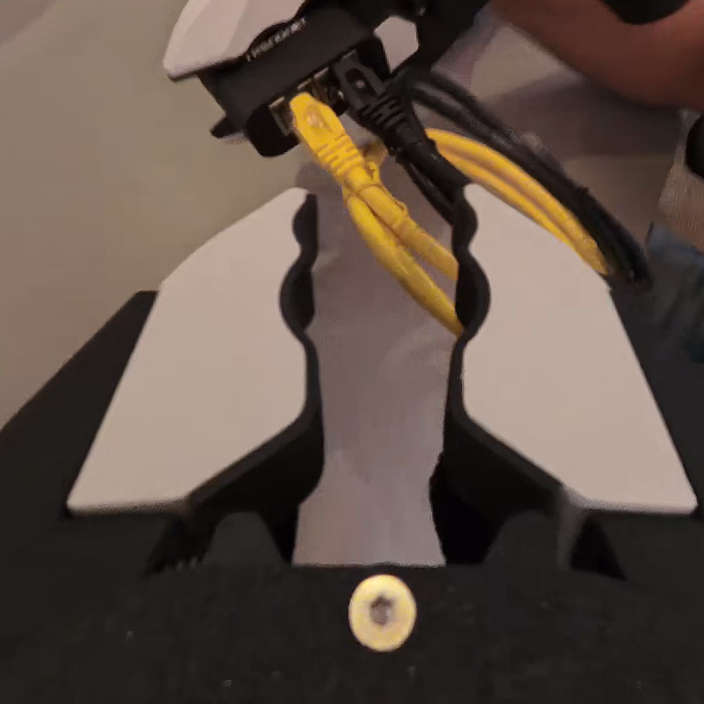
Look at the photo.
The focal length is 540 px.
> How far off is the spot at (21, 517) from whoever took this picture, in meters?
0.069 m, roughly.
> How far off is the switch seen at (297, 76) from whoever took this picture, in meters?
0.155 m, roughly.
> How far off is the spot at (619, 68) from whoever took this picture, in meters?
0.363 m, roughly.
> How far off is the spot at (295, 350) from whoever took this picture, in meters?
0.084 m, roughly.
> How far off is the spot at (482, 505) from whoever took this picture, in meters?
0.079 m, roughly.
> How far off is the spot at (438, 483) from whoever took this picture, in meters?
0.359 m, roughly.
